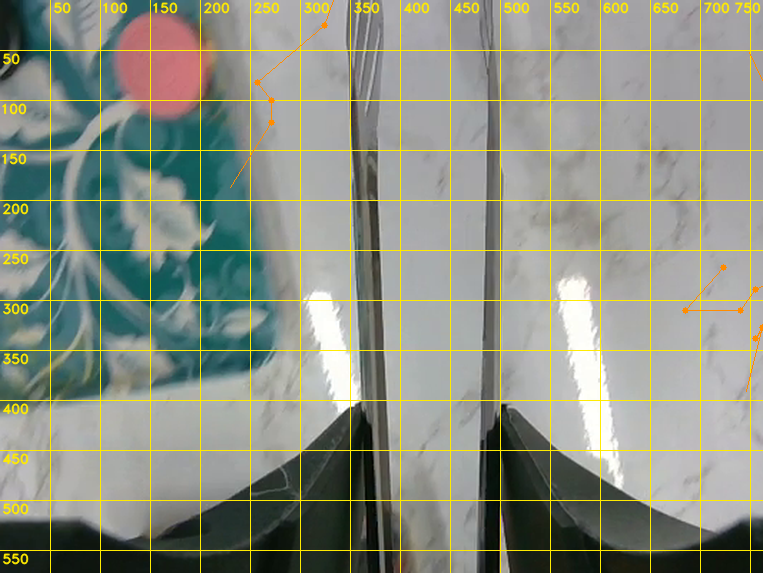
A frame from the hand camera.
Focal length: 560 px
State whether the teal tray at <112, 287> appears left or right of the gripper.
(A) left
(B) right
A
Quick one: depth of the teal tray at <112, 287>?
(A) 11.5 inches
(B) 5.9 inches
A
